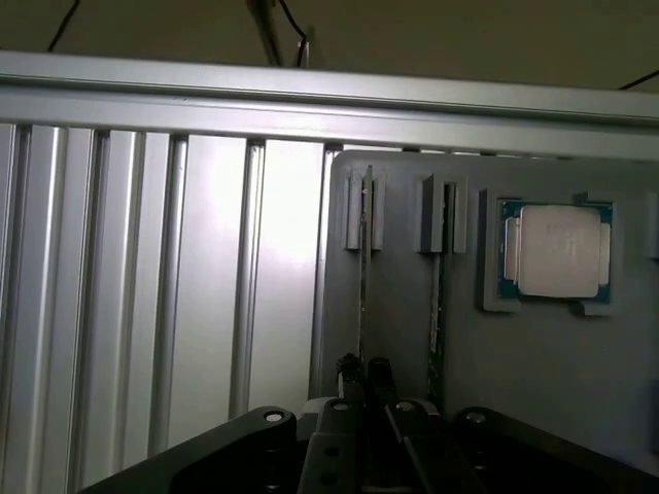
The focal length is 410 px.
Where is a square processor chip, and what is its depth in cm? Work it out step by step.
Position in the image: (554, 252)
Edges: (500, 248), (609, 252)
Apparent size = √((609 - 500)² + (252 - 248)²) = 109 px
Real size ≈ 5.0 cm
Distance from the camera = focal length × real size / apparent size = 410 × 5.0 / 109 = 18.8 cm
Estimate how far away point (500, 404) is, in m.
0.191
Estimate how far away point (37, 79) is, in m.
0.204
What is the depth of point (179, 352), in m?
0.201
